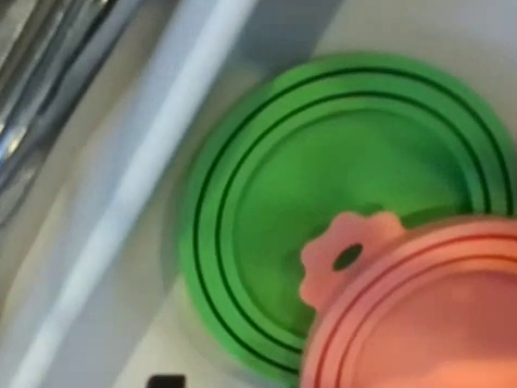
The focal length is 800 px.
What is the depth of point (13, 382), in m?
0.173
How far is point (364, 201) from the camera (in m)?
0.198
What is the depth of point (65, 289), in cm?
16.4
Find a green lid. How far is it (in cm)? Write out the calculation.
Location: (366, 135)
Opposite edges: (192, 301), (468, 90)
Size in the image = √((468 − 192)² + (301 − 90)²) = 347 px
True size ≈ 8.3 cm
Depth = focal length × true size ÷ size in the image = 800 × 8.3 ÷ 347 = 19.1 cm
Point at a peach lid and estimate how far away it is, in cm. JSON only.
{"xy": [467, 345], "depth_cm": 20.9}
